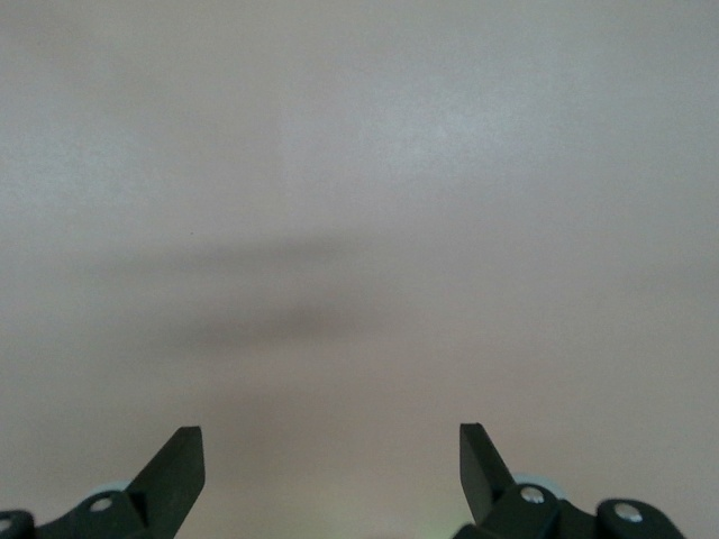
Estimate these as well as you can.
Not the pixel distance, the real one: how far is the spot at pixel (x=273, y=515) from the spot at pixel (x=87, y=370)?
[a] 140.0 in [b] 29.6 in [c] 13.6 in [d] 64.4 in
c
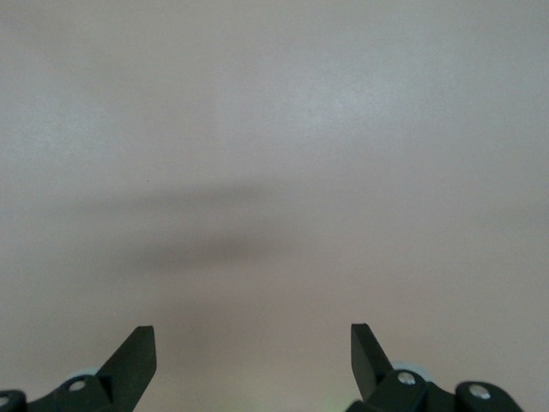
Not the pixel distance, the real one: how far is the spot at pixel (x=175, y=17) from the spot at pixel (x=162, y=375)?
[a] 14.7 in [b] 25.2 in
b
